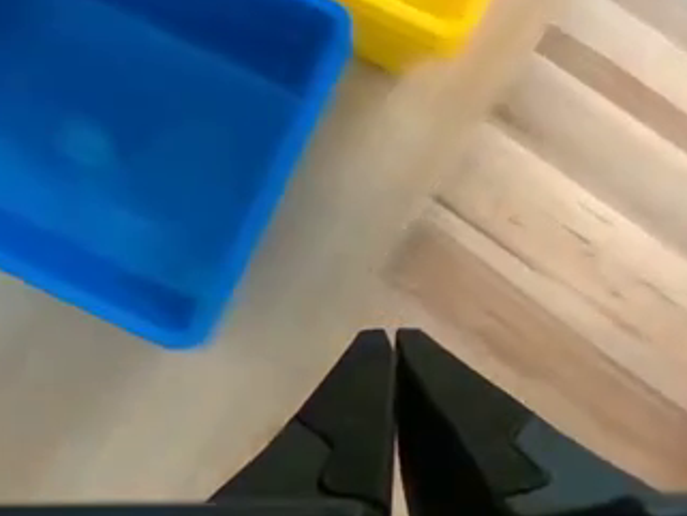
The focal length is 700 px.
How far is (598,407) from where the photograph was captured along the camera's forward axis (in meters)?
0.31

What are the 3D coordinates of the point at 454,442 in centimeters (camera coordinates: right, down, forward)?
(1.1, 1.9, 7.2)

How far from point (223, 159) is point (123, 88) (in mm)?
49

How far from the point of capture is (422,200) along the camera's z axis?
276 mm

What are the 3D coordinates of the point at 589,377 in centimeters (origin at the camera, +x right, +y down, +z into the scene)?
(10.9, 5.3, 31.1)

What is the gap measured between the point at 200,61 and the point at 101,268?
0.09m

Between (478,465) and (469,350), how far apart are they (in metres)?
0.25

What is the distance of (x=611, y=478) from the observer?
6.3 cm

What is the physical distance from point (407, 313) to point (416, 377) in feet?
0.74

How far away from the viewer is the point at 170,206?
268 mm

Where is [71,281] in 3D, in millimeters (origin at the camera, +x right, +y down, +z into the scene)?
(-81, 7, 206)

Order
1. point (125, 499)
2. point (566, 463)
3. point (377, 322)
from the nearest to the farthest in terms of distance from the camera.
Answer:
point (566, 463) → point (125, 499) → point (377, 322)

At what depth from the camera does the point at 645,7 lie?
332mm

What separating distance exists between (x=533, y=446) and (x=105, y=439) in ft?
0.73

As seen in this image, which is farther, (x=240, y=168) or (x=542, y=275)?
(x=542, y=275)

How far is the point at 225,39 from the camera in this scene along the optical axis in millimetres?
264

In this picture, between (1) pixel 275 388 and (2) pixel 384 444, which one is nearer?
(2) pixel 384 444

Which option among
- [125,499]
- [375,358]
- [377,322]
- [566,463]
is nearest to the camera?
[566,463]

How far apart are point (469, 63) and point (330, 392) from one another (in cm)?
23.0

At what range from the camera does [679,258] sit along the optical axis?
1.046 feet

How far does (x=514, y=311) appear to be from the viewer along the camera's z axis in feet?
1.02

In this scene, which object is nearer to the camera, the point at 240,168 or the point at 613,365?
the point at 240,168

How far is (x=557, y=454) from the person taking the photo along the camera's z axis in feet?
0.22
